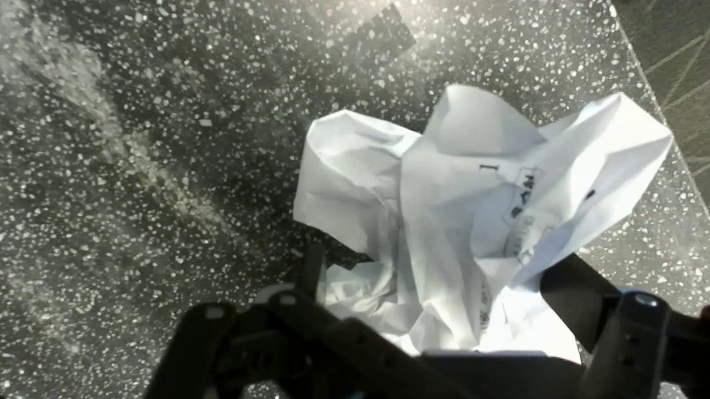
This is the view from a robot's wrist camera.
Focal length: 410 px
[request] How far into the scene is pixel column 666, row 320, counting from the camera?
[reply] roughly 0.107 metres
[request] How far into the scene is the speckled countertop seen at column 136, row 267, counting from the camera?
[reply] roughly 0.204 metres
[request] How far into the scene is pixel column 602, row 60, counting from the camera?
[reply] roughly 0.179 metres
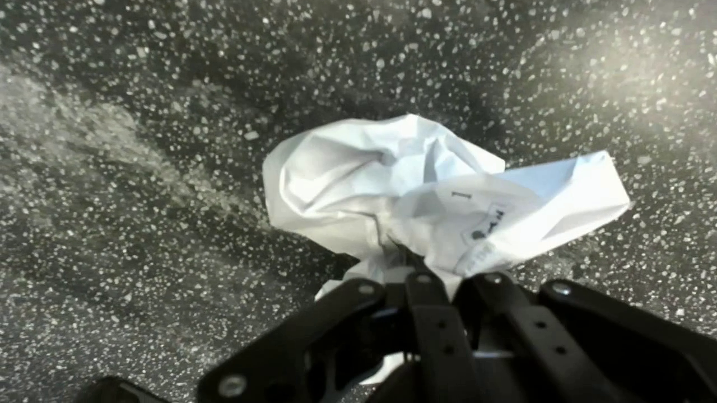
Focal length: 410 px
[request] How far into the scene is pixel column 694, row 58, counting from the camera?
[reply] roughly 0.140 metres
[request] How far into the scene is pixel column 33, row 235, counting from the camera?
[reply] roughly 0.199 metres
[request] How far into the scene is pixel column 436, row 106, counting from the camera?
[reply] roughly 0.154 metres
